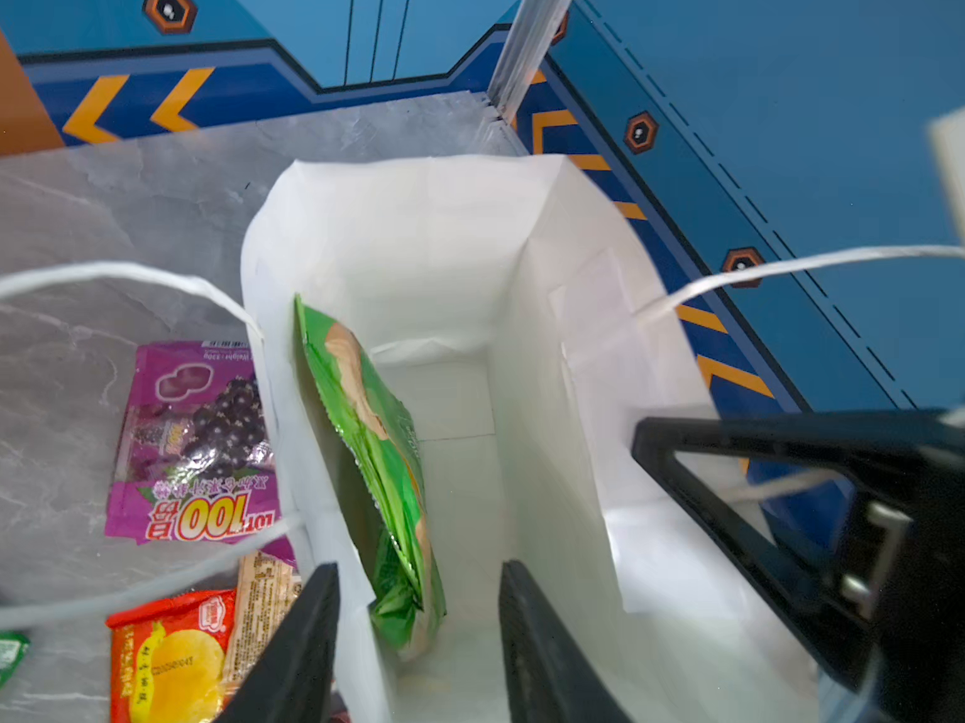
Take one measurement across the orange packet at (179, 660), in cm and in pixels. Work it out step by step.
Physical size ≈ 7.4 cm
Opposite edges: (111, 662), (223, 659)
Apparent size = √((223 − 111)² + (662 − 659)²) = 112 px
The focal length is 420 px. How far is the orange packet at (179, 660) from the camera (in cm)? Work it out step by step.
Distance = focal length × physical size ÷ apparent size = 420 × 7.4 ÷ 112 = 27.8 cm
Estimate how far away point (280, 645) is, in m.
0.068
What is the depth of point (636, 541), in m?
0.171
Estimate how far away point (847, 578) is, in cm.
11.2
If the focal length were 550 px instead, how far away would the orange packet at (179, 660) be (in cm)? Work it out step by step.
Distance = focal length × physical size ÷ apparent size = 550 × 7.4 ÷ 112 = 36.3 cm
